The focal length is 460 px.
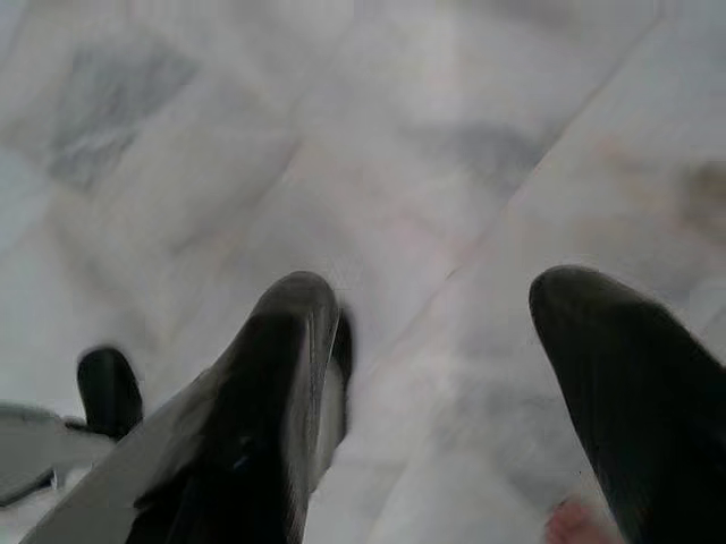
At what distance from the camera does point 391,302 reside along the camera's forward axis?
2.117 feet

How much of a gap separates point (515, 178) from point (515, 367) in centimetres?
26.2

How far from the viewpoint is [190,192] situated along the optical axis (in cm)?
64.8

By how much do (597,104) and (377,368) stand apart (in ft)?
1.552

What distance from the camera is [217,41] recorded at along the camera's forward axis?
64.1 centimetres

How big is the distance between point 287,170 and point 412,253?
0.681 ft

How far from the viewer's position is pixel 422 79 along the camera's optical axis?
637 millimetres

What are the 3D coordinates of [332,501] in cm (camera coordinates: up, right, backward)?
(-34.0, -4.5, -66.1)

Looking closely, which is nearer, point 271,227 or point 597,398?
point 597,398

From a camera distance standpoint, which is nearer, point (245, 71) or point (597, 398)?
point (597, 398)

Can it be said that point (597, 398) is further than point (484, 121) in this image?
No

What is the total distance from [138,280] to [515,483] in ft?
1.990

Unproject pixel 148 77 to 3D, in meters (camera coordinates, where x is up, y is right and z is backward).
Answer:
(0.260, -0.301, -0.644)

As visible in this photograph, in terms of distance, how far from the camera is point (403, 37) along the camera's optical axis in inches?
25.05

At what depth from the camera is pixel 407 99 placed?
0.638 m

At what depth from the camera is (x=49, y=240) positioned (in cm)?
65.6

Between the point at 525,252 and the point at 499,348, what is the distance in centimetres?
13.8

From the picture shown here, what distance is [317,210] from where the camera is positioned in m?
0.644

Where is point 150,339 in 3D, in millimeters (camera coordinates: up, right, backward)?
(-107, -304, -656)

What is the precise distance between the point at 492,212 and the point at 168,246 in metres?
0.455

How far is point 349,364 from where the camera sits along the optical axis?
0.648 m
